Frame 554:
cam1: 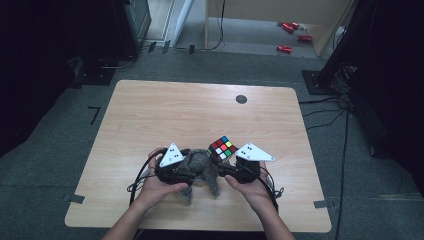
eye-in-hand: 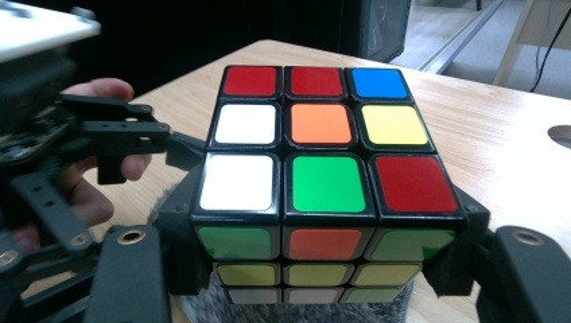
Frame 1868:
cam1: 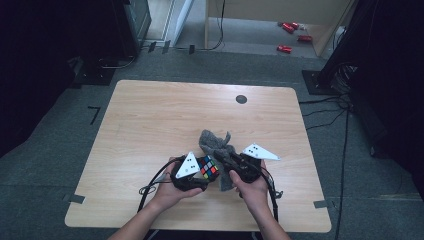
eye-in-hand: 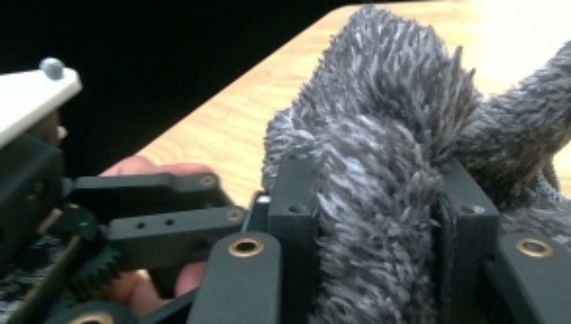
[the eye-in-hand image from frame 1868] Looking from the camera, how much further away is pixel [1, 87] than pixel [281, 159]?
Pixel [1, 87] is farther by 0.027 m.
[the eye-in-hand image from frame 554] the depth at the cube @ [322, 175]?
I'd say 0.073 m.
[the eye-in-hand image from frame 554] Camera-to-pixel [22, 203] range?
Approximately 0.134 m.
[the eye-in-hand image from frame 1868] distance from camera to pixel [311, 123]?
Pixel [311, 123] sits about 0.101 m away.
